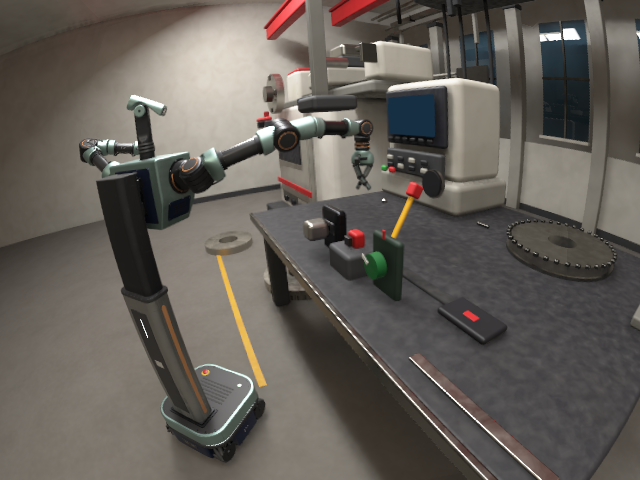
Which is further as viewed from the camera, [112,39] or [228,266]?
[112,39]

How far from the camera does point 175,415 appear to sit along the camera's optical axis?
4.219 ft

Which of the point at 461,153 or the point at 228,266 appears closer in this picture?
the point at 461,153

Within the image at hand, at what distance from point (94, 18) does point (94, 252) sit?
507.3cm

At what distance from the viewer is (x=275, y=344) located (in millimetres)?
2188

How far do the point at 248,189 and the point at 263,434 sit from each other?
5.986 metres

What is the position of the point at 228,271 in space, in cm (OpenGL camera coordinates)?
(-100.4, -34.5, -334.8)

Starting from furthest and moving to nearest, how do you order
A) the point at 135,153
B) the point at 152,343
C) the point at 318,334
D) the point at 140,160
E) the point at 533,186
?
the point at 533,186, the point at 318,334, the point at 135,153, the point at 152,343, the point at 140,160

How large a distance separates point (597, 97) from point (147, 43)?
835.6 cm

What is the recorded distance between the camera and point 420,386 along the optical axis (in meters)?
0.763

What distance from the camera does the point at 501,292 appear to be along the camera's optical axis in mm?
1139

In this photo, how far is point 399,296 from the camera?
1.162 m

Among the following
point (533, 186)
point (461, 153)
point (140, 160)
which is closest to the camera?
point (140, 160)

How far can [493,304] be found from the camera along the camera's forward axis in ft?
3.514

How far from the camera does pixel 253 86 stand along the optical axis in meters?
6.584

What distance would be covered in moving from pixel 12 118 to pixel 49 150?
139.8 centimetres

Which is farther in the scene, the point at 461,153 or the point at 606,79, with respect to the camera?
the point at 606,79

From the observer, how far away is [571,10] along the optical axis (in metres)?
3.128

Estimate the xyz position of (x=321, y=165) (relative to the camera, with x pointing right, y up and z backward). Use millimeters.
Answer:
(17, 839, -3482)

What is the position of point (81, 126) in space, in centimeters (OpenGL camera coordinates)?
(-527.0, 250.8, -525.2)

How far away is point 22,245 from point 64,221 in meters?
1.241

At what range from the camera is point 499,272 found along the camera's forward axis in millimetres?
1290

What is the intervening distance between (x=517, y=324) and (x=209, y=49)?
7452 mm
